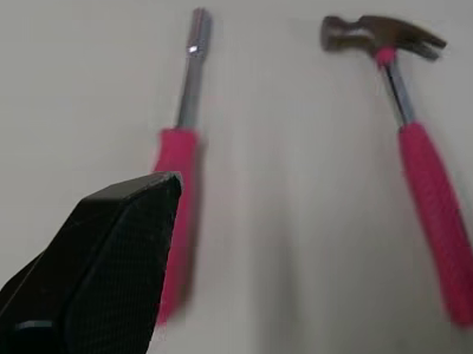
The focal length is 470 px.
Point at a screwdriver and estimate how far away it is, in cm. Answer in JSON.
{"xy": [176, 157], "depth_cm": 21.7}
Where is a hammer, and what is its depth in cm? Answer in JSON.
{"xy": [374, 34], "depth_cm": 27.7}
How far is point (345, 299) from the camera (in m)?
0.20
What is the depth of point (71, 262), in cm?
6.3
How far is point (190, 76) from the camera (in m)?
0.25
